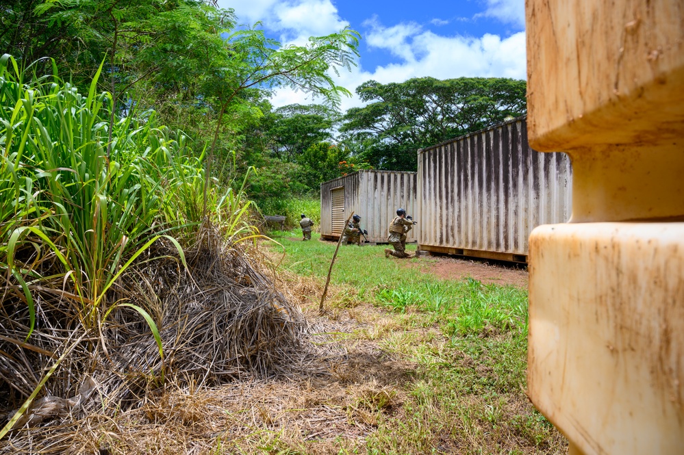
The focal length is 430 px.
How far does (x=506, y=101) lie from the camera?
80.6 feet

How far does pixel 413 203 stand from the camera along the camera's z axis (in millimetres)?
13531

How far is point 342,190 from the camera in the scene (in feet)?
48.6

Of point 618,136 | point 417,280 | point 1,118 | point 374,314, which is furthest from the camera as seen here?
point 417,280

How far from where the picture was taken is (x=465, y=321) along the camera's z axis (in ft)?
10.4

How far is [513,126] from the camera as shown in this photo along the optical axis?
6.79 metres

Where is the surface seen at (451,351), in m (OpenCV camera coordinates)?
(0.70, 0.79, 2.72)

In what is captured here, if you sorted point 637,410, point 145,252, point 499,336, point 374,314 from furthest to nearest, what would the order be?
1. point 374,314
2. point 499,336
3. point 145,252
4. point 637,410

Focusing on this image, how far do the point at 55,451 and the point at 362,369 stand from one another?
4.80 feet

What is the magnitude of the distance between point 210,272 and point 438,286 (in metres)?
2.99

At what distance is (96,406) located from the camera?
179 cm

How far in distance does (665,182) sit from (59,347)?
2.19m

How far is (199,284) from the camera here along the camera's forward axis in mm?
2451

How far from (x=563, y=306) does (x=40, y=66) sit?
650 centimetres

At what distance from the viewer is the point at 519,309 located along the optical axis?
3496mm

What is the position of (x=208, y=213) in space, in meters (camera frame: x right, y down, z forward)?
(-0.81, -0.09, 2.60)

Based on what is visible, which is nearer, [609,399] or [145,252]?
[609,399]

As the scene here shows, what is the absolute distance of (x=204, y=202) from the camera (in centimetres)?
252

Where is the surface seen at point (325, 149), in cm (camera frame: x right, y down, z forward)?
(-97, -460, 2508)

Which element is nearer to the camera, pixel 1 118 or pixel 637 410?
pixel 637 410

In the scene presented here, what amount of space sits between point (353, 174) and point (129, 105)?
10.5 metres

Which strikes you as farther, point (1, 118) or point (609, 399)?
point (1, 118)

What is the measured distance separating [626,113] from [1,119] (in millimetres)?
2257
